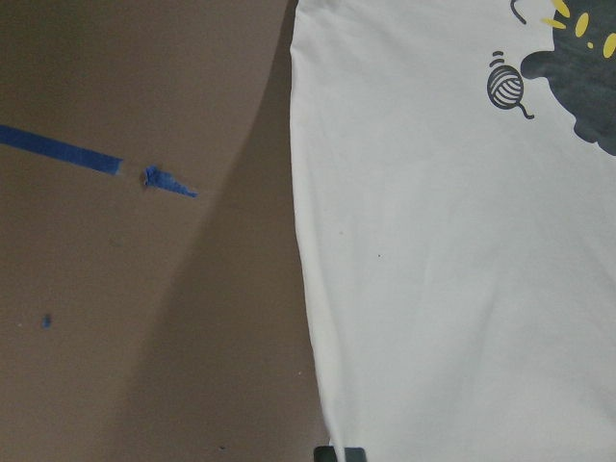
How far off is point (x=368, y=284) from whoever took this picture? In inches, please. Point (x=368, y=284) sits about 11.7 inches away.
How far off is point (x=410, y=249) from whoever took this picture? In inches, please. Point (x=410, y=249) sits about 12.1 inches away.
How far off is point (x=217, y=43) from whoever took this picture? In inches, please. Point (x=217, y=43) sits about 10.5 inches away.
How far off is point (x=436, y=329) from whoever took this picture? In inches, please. Point (x=436, y=329) sits about 12.2 inches away.
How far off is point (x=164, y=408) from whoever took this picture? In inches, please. Point (x=164, y=408) sits about 11.0 inches away.
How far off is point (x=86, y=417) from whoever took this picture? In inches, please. Point (x=86, y=417) sits about 10.6 inches away.
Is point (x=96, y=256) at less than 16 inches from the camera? Yes.
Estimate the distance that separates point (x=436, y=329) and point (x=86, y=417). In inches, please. Estimated: 9.1 inches.
